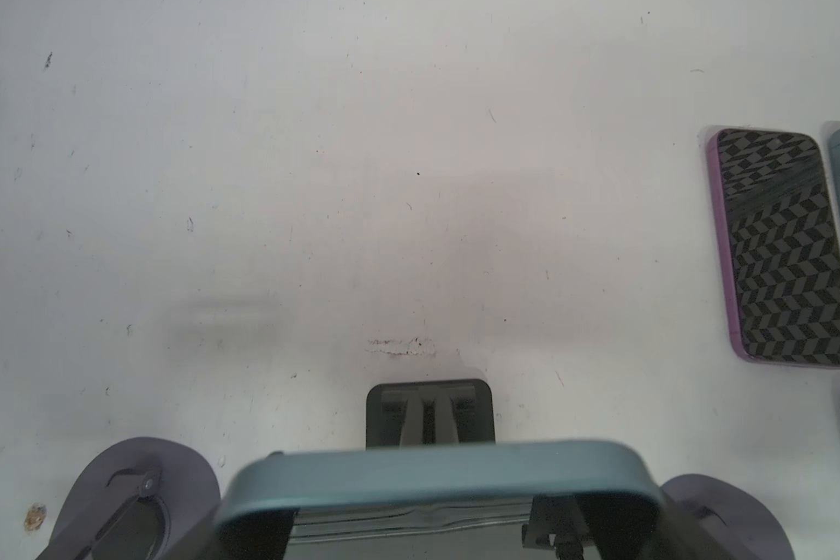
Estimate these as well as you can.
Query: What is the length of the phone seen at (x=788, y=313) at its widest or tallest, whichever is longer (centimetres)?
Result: Around 14.8cm, longest side.
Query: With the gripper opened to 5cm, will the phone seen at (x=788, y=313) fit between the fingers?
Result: Nope
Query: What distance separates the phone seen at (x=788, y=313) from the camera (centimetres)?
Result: Somewhere near 22.6cm.
